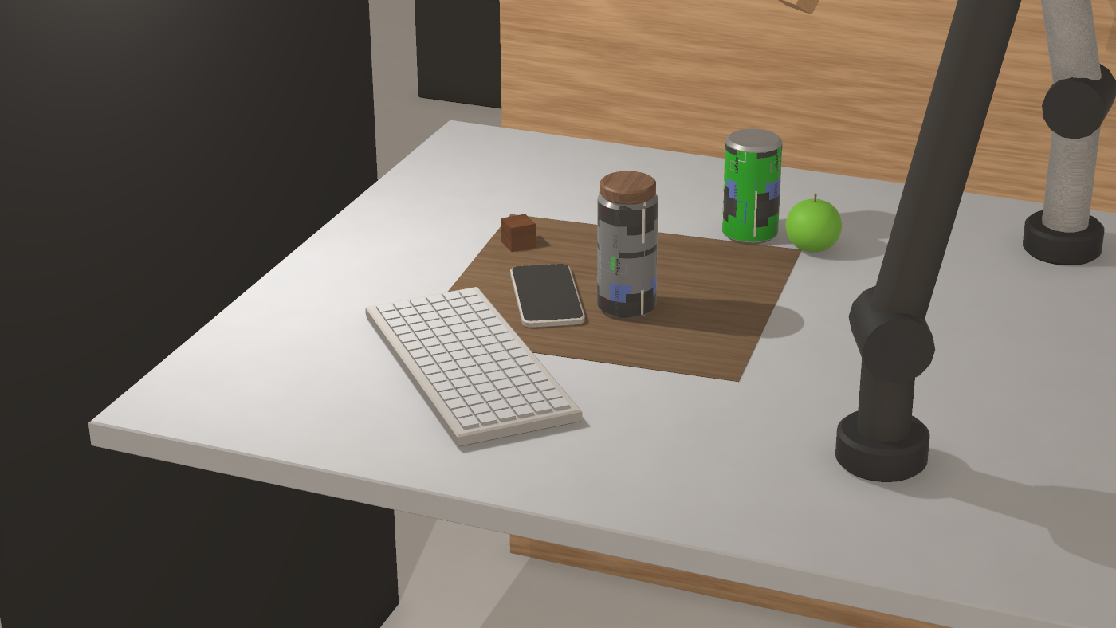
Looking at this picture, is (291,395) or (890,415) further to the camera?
(291,395)

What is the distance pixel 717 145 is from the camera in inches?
110.27

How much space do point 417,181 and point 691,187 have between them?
0.345m

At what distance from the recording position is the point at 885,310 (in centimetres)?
180.9

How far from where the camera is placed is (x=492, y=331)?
2106 mm

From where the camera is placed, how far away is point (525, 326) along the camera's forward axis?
84.63 inches

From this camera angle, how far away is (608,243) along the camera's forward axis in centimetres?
212.9

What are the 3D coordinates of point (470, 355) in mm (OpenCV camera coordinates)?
(-90, 42, 2062)

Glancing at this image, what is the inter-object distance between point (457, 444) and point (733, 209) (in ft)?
1.833

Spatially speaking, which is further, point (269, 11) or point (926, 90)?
point (926, 90)

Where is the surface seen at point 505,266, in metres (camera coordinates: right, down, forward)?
(-0.060, -0.054, 2.287)

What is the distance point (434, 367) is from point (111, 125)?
45.2cm

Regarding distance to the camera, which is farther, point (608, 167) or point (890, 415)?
point (608, 167)

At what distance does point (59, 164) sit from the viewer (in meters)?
2.065

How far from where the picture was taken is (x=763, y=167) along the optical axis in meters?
2.291

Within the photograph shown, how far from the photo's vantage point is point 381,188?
2493mm

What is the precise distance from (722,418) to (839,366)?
166mm
